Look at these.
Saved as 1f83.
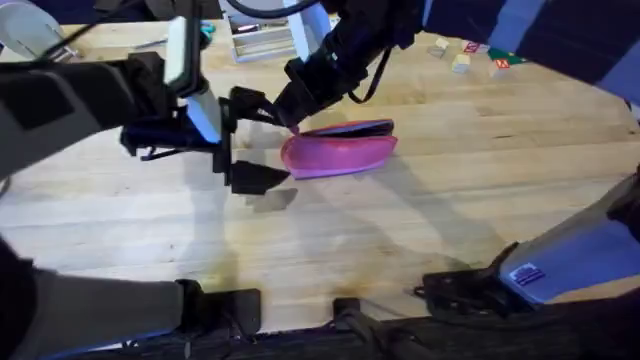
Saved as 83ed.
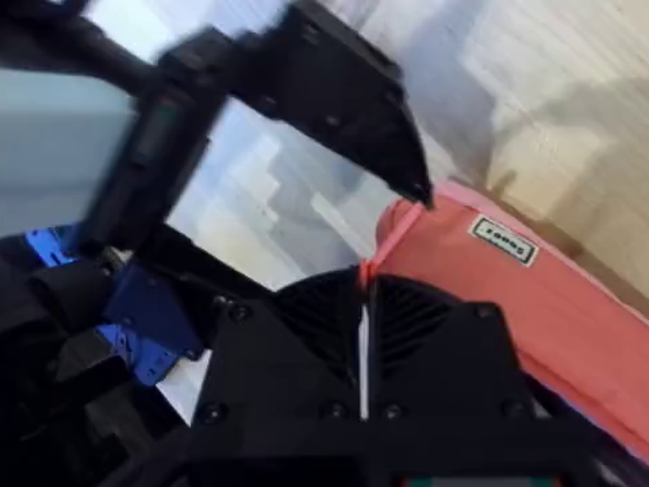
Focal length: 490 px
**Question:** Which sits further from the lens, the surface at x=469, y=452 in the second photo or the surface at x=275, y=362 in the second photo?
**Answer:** the surface at x=275, y=362 in the second photo

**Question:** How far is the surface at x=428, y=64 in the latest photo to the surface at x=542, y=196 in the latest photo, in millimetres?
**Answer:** about 109 millimetres

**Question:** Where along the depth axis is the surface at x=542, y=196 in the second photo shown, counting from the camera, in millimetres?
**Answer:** about 291 millimetres

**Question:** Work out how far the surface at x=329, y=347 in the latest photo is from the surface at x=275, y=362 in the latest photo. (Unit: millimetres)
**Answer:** about 20 millimetres

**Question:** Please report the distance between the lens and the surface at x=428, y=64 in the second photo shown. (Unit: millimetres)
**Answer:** about 307 millimetres

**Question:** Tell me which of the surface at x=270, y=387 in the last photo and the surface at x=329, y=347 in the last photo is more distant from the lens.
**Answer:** the surface at x=329, y=347 in the last photo

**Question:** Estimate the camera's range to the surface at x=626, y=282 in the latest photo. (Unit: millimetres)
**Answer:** about 280 millimetres

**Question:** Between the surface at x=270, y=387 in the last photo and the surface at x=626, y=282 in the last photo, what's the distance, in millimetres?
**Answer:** about 249 millimetres

